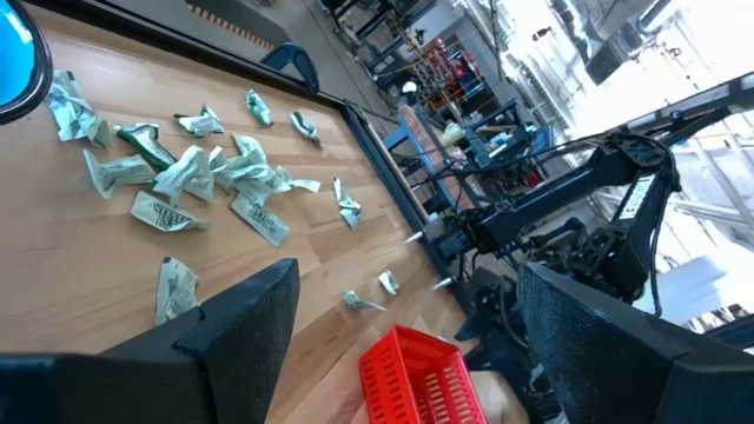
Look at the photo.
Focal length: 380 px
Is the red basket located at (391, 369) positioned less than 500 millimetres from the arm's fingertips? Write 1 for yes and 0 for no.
1
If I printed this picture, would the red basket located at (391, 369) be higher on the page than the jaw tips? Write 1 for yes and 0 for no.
0
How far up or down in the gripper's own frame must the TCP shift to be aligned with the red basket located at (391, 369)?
196 millimetres down
